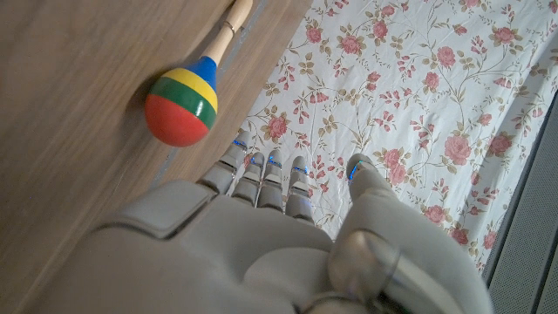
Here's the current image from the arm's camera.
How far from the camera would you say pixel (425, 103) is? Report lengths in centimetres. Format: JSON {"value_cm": 60.3}
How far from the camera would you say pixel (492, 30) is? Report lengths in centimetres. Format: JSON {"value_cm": 63.1}
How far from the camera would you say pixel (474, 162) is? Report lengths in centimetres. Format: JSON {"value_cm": 59.0}
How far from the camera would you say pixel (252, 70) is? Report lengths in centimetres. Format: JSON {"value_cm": 39.7}
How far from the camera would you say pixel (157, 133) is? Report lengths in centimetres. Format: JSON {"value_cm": 16.7}
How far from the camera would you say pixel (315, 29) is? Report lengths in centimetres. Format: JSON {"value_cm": 59.1}
